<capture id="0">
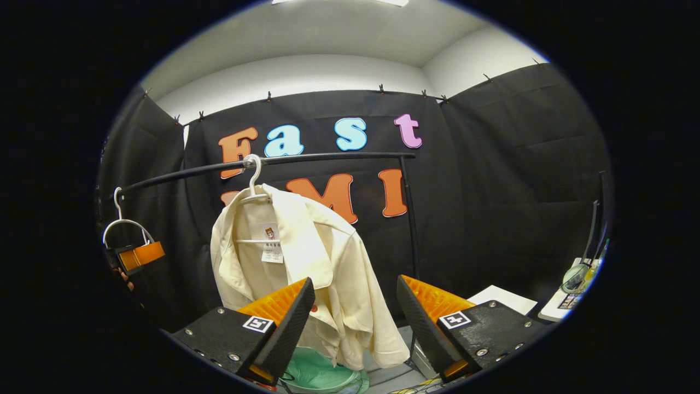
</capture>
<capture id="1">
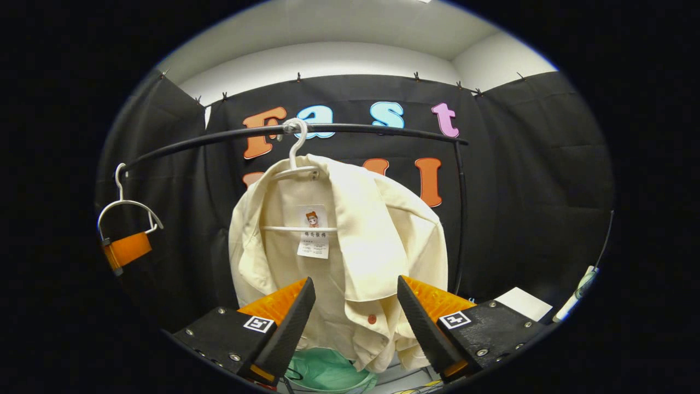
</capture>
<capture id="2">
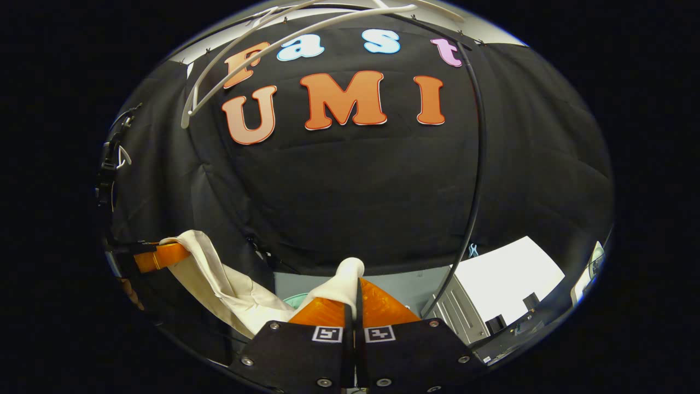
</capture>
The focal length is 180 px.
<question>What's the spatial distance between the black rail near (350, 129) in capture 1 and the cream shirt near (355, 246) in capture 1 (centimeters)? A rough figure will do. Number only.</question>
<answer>24</answer>
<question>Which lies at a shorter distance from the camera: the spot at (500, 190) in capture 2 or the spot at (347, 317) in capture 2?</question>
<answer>spot at (347, 317) in capture 2</answer>
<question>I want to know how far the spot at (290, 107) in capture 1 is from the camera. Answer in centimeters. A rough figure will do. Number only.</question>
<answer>93</answer>
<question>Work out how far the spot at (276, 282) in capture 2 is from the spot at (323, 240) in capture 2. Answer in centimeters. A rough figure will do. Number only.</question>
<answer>56</answer>
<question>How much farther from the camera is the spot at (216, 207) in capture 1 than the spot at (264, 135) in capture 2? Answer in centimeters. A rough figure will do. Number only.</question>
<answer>12</answer>
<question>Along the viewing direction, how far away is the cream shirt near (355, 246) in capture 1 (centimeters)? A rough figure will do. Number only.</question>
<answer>19</answer>
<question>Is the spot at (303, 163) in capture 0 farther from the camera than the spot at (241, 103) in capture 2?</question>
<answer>yes</answer>
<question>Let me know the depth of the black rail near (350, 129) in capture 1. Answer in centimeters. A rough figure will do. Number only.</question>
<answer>31</answer>
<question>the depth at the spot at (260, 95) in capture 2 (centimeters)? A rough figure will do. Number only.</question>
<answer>61</answer>
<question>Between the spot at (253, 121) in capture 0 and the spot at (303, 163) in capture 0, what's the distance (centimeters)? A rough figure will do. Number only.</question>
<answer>58</answer>
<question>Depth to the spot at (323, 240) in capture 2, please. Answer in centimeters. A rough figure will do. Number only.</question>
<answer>99</answer>
